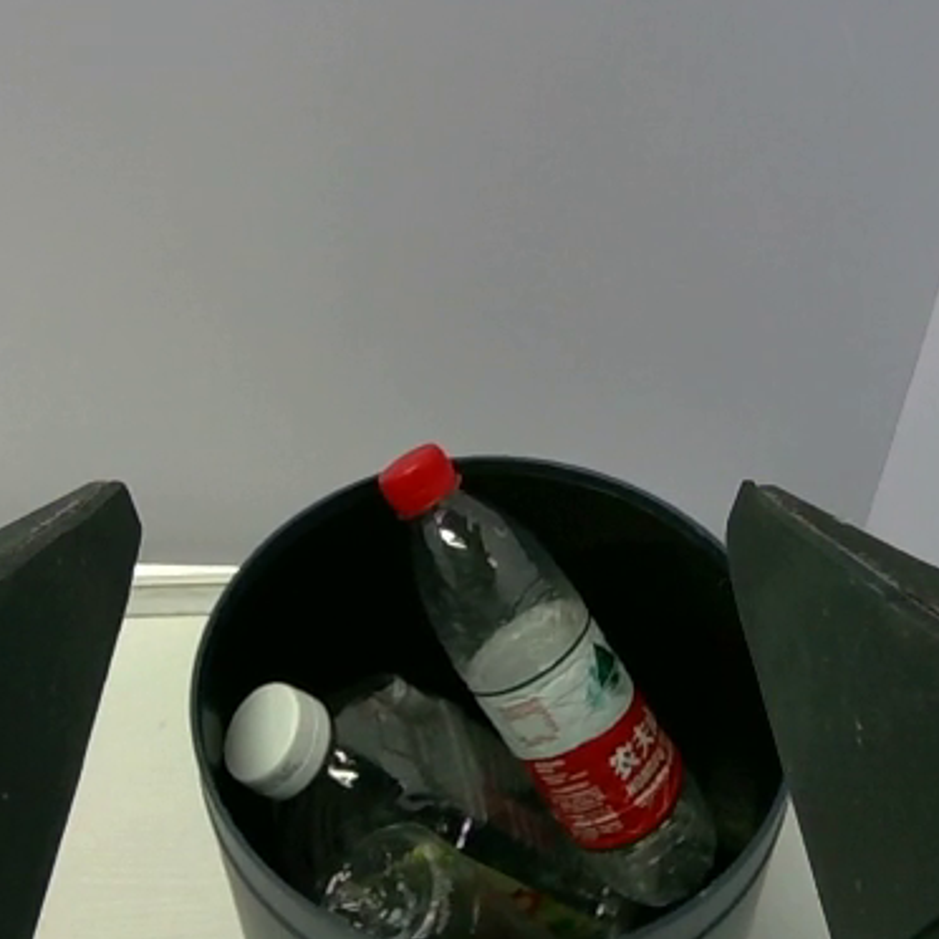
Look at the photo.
Query: To line up with the red-labelled bottle at (x=574, y=710), should the gripper slide right or left? Format: JSON
Result: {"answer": "right"}
Query: Relative position in the image: is the red-labelled bottle at (x=574, y=710) right or left of the bin at (x=243, y=874)? Format: JSON
Result: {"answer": "right"}
Query: If the robot picked up the red-labelled bottle at (x=574, y=710), which way would it have to carry it in the image to reach the bin at (x=243, y=874), down or up? Format: JSON
Result: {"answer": "down"}
Query: Can you tell me whether moving the gripper 6 cm forward would bring its fingertips beyond the red-labelled bottle at (x=574, y=710)? Format: JSON
Result: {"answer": false}
